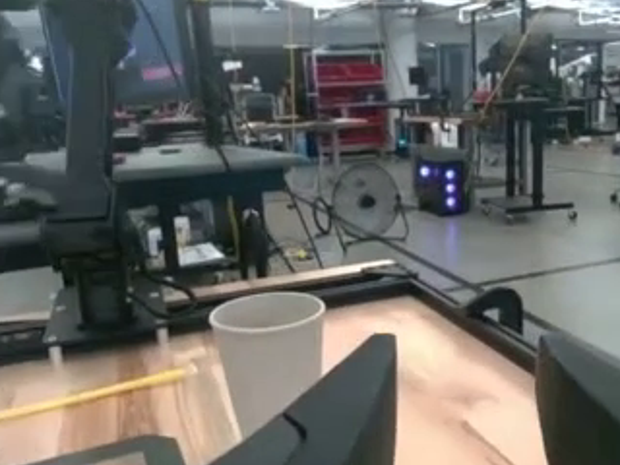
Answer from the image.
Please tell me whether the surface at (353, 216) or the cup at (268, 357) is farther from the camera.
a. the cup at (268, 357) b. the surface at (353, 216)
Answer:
b
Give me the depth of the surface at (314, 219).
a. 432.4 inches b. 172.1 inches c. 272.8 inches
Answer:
b
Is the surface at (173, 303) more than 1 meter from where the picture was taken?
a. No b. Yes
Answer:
a
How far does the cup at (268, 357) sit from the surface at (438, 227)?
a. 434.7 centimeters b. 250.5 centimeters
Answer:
a
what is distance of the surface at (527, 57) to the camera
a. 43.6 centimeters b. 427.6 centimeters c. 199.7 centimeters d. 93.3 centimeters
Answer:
b
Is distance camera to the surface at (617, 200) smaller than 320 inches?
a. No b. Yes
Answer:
b
